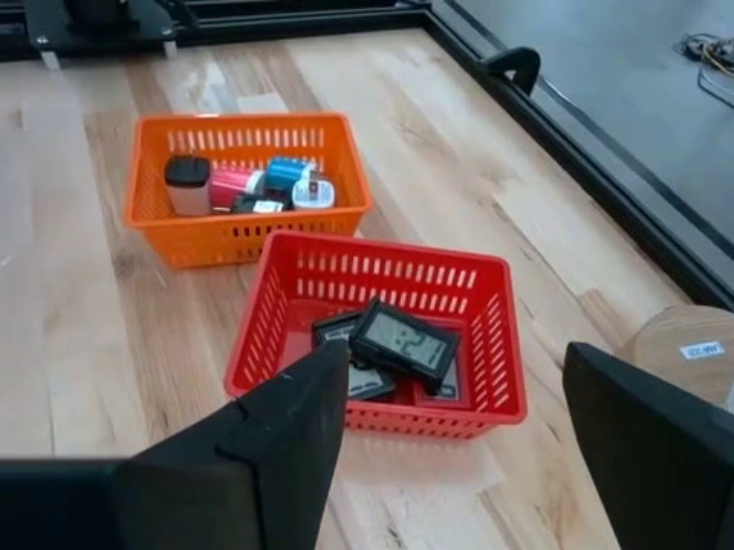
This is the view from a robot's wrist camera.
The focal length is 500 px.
How much greater is the camera distance to the spot at pixel (34, 408) than to the spot at pixel (286, 526)? Tell me briefly. -> My estimate is 216 mm.
Of the two, the spot at pixel (502, 67) and the spot at pixel (733, 262), which one is farther back? Tell me briefly. -> The more distant is the spot at pixel (733, 262).
Depth of the spot at pixel (326, 40) from the viewer? Tell me briefly. -> 593 mm.
